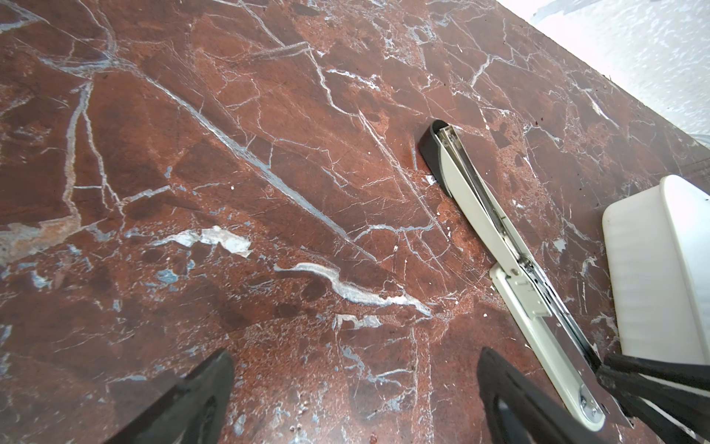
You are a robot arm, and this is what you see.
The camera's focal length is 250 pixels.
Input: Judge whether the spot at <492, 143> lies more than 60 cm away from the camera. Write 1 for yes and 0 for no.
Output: 0
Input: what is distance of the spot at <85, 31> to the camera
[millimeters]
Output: 175
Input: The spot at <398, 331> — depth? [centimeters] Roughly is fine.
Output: 19
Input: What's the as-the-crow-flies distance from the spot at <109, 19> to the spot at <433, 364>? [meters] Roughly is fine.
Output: 0.34
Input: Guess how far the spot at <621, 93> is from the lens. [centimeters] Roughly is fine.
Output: 47
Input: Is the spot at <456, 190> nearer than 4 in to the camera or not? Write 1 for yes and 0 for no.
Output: 0
